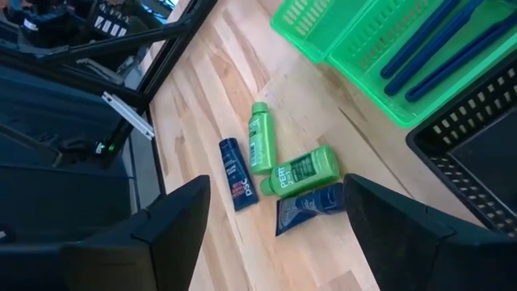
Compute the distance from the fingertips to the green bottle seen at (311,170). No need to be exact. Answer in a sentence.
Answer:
The gap is 7 inches.
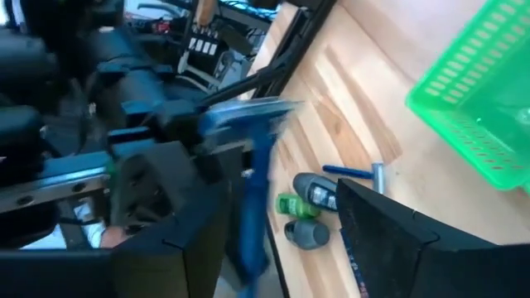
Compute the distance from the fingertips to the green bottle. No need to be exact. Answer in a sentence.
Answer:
The gap is 14 inches.
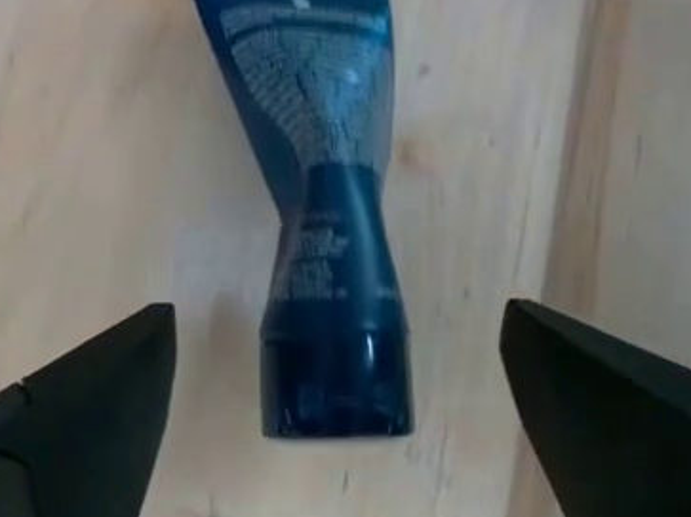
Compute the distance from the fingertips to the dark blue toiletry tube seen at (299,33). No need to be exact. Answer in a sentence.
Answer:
The gap is 2 inches.
